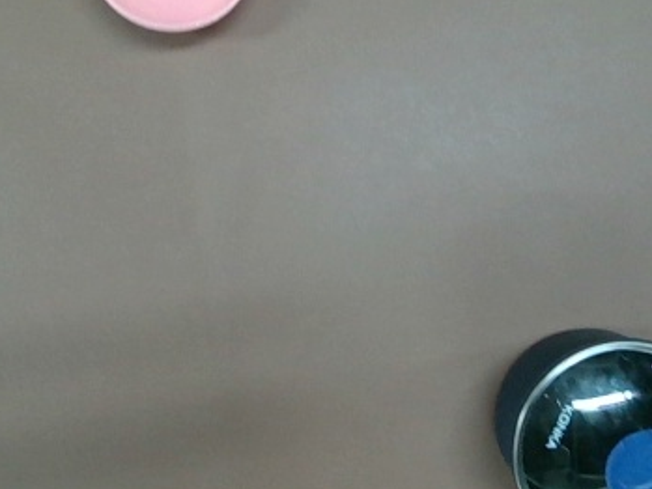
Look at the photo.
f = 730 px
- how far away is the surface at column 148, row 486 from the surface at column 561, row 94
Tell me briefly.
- About 49.4 cm, straight-line.
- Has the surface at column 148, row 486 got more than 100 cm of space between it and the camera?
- Nope
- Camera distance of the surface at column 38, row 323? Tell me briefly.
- Around 62.8 cm.
